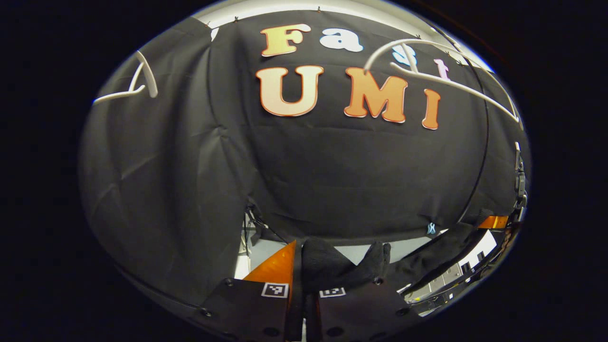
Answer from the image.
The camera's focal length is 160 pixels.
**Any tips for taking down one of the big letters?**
Grip it by the edges and peel it off slowly so the fabric behind doesn't get pulled along.

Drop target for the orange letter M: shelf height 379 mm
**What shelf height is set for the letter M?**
The shelf height for the letter M is 379 mm.

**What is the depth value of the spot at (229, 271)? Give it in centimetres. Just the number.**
63.3

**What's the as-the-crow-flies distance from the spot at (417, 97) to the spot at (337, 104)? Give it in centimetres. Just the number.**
48.2

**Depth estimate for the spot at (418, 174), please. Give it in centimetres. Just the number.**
74.6

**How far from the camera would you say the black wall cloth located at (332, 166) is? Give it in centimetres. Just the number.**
77.8

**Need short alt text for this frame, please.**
Fisheye gripper view of colorful letters on black fabric

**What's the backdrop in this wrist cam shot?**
A dark, wrinkled fabric sheet hangs behind everything.

